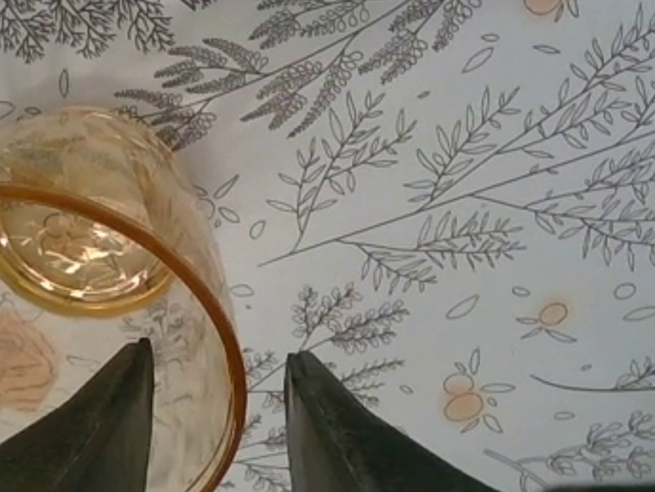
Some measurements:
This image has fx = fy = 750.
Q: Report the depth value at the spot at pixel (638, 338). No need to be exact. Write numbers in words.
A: Ten inches
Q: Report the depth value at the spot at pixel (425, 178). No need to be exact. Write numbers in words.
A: Nine inches
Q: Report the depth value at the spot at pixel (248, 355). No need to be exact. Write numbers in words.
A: Nine inches
